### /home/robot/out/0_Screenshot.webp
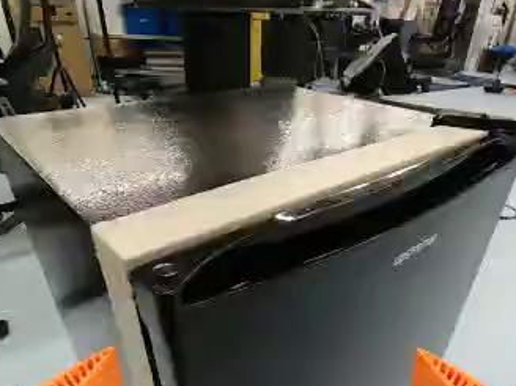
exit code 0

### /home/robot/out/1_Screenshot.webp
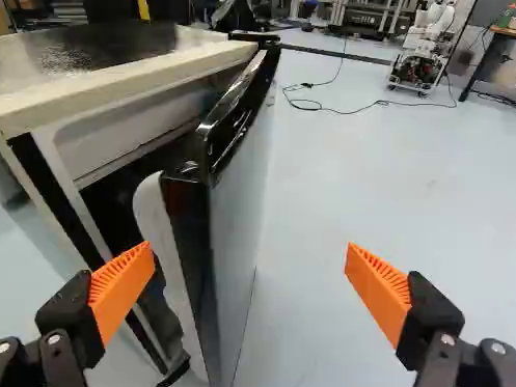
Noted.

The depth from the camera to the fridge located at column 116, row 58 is 0.34 meters.
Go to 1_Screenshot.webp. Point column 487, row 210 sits 1.43 meters from the camera.
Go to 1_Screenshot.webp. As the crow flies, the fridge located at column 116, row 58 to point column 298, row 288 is 0.87 meters.
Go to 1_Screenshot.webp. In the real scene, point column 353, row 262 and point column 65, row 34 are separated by 0.63 meters, point to point.
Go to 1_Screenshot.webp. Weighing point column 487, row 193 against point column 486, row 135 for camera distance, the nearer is point column 487, row 193.
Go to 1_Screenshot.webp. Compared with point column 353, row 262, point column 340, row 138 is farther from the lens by 1.83 meters.
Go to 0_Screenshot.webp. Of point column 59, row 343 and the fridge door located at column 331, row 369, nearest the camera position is the fridge door located at column 331, row 369.
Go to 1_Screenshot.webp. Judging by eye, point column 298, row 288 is 0.92 meters from the camera.
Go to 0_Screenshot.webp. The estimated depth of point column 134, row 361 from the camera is 0.24 meters.
